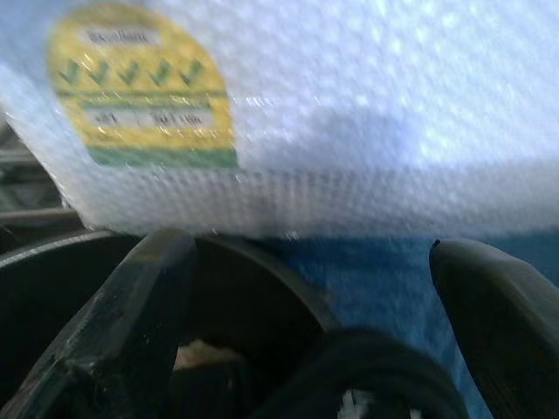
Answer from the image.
Input: What depth does the camera see the surface at (516, 24) at in centimeters?
Output: I'd say 14.6 centimeters.
Input: I'd like the distance from the camera to the surface at (190, 252). Use centimeters.
Output: Close to 9.2 centimeters.
Input: Can you tell if the surface at (365, 211) is more than 60 centimeters away from the camera? Return a boolean.
Output: False
Input: How much distance separates the camera from the surface at (315, 176) in centimeters?
Output: Estimated at 20.7 centimeters.
Input: From the camera's point of view, is the surface at (270, 119) or the surface at (176, 265) farther away?
Output: The surface at (270, 119) is deeper.
Input: Estimate the camera's range to the surface at (335, 27). Use centimeters.
Output: About 14.6 centimeters from the camera.
Input: Taking depth into account, what's the distance between the surface at (516, 24) and the surface at (335, 27) in centimeters?
Output: Roughly 7.5 centimeters in a straight line.
